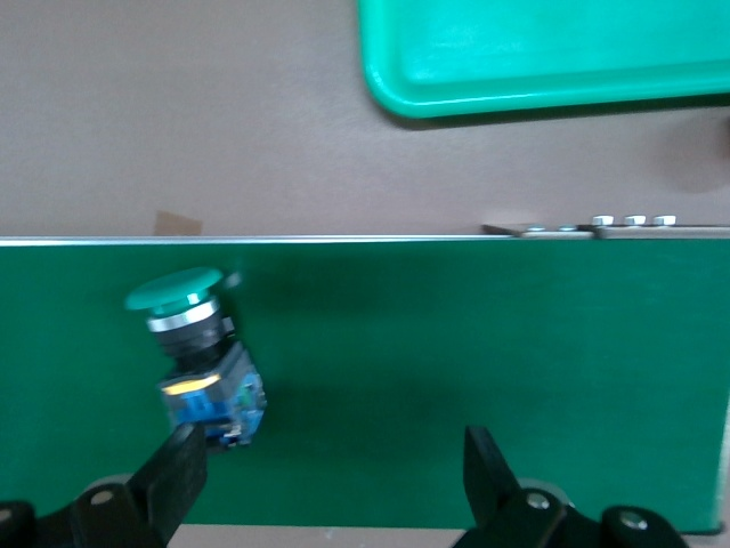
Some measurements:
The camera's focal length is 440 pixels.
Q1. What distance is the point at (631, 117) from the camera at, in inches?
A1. About 10.0in.

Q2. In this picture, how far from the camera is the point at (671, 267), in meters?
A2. About 0.199m.

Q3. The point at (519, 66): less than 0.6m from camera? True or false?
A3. True.

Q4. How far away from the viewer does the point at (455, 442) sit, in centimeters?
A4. About 21.7cm.

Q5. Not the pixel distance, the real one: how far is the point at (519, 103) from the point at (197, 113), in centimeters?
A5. About 18.4cm.

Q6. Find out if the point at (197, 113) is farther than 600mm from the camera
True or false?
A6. False.

